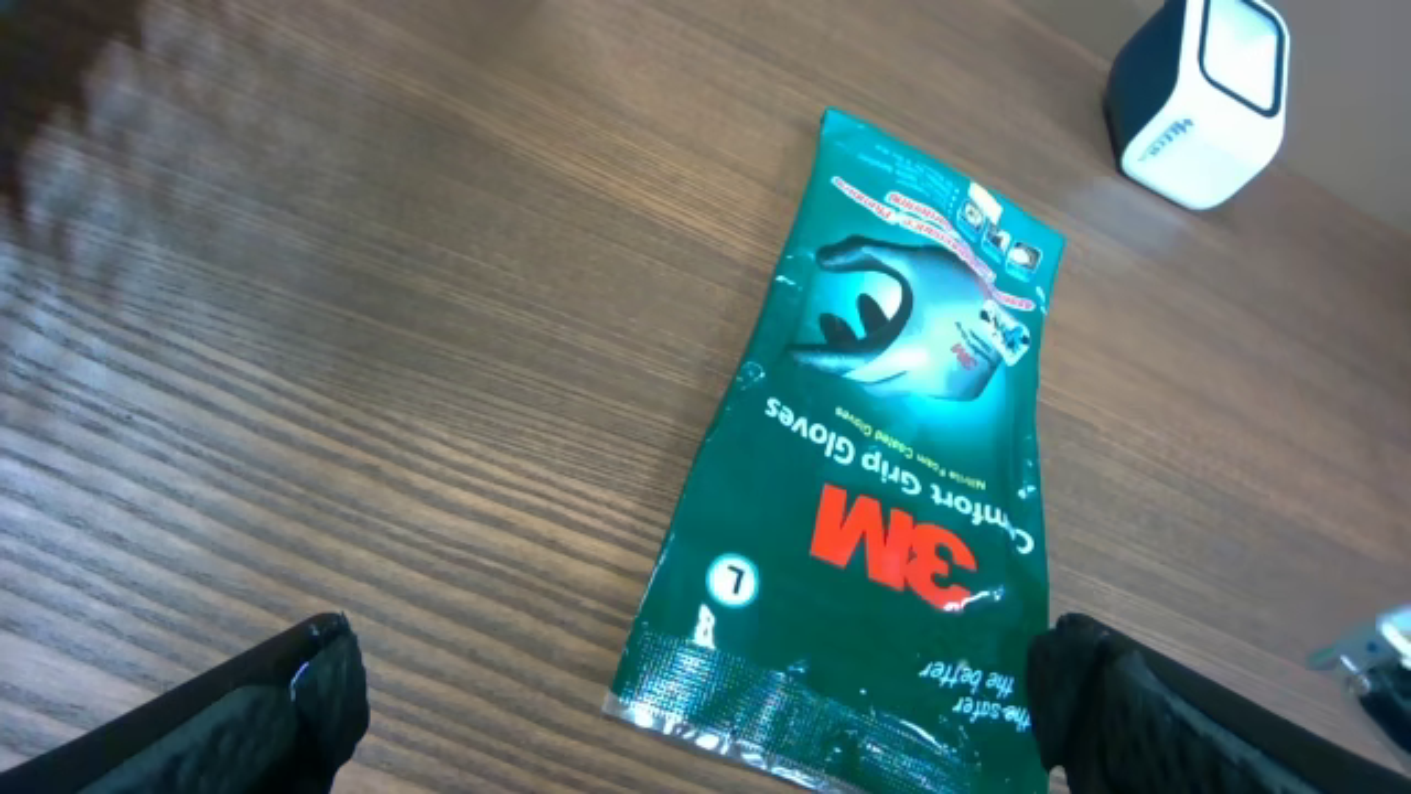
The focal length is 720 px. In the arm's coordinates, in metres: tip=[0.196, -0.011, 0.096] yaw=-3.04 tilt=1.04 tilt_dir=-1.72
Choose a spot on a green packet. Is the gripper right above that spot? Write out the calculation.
Green packet: pixel (845, 609)
Going straight down, the gripper lands at: (534, 731)
Gap right in the picture ≈ 0.088 m
Gap up in the picture ≈ 0.037 m
Picture right, in the arm's axes = (cos(yaw), sin(yaw)) = (cos(-3.04), sin(-3.04)) = (-0.995, -0.101)
Picture up, in the arm's axes = (-sin(yaw), cos(yaw)) = (0.101, -0.995)
Move = gap right × picture right + gap up × picture up = 0.088 × (-0.995, -0.101) + 0.037 × (0.101, -0.995) = (-0.084, -0.046) m
New position = tip + move = (0.196, -0.011) + (-0.084, -0.046) = (0.112, -0.057) m
Distance to move = √((-0.084)² + (-0.046)²) = 0.096 m
Lined up (within 0.02 m)? 0.096 ≥ 0.02, so no
